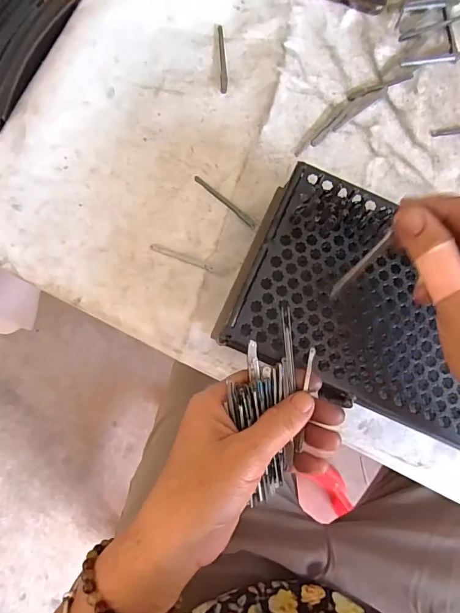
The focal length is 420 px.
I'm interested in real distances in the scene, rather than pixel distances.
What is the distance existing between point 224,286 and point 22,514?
814 mm

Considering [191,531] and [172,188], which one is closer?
[191,531]

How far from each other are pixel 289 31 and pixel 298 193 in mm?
194

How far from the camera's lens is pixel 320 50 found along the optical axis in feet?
1.276

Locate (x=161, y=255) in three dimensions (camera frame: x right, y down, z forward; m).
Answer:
(-0.057, -0.043, 0.348)

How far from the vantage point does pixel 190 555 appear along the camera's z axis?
21.9 cm

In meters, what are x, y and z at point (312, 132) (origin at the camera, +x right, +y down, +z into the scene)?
(0.075, -0.158, 0.378)

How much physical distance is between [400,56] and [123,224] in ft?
1.011

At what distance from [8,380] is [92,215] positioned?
2.315ft

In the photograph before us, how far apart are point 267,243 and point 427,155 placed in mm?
208

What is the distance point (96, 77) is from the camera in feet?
1.196

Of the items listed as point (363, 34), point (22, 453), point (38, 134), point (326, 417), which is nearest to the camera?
point (326, 417)

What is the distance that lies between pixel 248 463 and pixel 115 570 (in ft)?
0.284

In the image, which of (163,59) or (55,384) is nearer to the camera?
(163,59)

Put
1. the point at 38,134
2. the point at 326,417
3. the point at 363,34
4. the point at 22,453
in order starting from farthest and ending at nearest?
the point at 22,453 → the point at 363,34 → the point at 38,134 → the point at 326,417

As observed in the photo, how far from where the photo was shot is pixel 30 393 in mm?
903

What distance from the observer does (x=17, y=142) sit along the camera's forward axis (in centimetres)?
34.8

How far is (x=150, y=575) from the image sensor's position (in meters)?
0.209

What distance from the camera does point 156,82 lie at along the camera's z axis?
14.63 inches

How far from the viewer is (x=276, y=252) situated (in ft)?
0.956

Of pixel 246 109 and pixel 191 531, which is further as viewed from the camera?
pixel 246 109

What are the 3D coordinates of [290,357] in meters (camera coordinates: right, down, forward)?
(0.039, 0.033, 0.271)

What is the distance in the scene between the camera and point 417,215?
0.214 m
